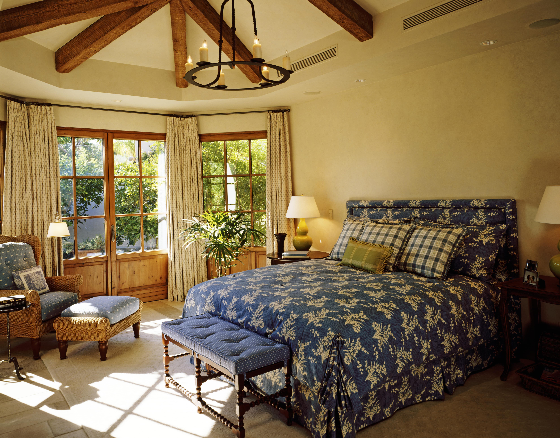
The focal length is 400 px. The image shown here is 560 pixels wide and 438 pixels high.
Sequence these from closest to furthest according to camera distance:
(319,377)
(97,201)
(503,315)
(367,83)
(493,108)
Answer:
(319,377) → (503,315) → (493,108) → (367,83) → (97,201)

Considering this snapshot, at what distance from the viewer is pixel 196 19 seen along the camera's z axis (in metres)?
4.00

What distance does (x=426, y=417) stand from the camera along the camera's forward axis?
2.53 meters

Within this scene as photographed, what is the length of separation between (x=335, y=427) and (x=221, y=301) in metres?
1.26

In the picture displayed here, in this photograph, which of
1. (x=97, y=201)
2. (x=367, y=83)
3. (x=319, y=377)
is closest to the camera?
(x=319, y=377)

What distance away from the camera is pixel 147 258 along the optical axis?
5.68m

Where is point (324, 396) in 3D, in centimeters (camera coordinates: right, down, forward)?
(24, 95, 215)

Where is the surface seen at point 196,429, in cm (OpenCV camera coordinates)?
(-52, 130, 249)

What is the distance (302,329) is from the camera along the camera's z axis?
93.1 inches

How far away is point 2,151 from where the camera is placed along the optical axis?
4.58m

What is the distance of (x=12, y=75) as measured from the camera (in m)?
3.96

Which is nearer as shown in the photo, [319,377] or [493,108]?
[319,377]

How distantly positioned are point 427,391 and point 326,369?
3.25 feet

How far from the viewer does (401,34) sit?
135 inches

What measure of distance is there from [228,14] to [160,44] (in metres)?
0.98

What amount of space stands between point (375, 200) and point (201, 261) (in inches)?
106

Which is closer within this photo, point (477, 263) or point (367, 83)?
point (477, 263)

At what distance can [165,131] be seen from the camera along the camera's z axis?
18.8 feet

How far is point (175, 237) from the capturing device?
568 centimetres

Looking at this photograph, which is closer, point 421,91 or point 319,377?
point 319,377

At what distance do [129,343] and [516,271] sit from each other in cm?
361

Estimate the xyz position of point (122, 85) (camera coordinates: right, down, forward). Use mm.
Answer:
(-1862, -1582, 4781)

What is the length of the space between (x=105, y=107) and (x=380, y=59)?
358 cm
